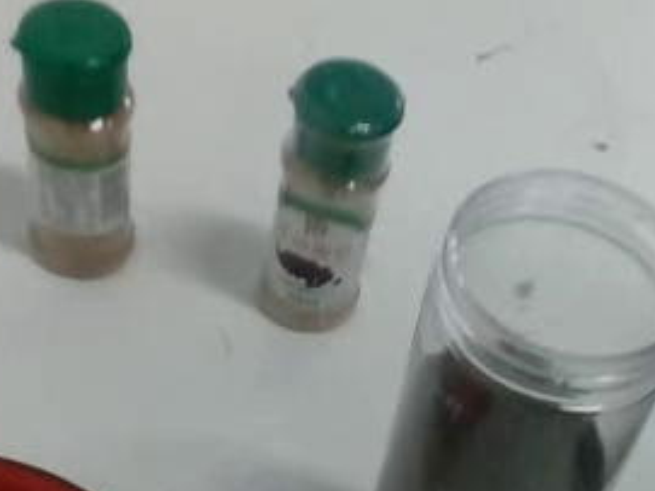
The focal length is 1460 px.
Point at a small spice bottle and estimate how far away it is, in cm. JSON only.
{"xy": [349, 105], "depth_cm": 47.7}
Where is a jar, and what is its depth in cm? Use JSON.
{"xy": [559, 303], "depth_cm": 34.3}
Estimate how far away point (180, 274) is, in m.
0.557
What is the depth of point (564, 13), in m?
0.691
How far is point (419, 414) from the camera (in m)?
0.372
